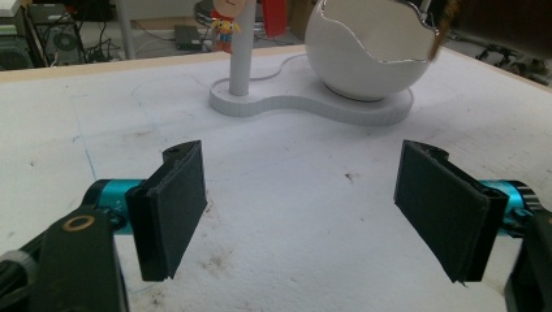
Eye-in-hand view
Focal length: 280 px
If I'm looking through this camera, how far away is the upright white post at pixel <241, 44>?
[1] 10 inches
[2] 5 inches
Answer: [1]
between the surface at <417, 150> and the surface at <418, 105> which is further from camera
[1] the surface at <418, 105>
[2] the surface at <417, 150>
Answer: [1]
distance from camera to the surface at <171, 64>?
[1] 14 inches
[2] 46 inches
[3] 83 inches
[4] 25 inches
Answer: [1]
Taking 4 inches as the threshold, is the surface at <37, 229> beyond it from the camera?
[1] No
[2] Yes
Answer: [2]
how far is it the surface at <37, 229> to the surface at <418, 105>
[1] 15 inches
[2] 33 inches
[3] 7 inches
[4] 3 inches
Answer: [1]
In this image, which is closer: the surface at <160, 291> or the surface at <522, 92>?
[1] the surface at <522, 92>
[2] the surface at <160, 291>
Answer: [2]
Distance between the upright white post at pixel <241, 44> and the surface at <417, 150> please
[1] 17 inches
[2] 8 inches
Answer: [2]
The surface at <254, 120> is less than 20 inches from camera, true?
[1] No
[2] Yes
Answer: [2]
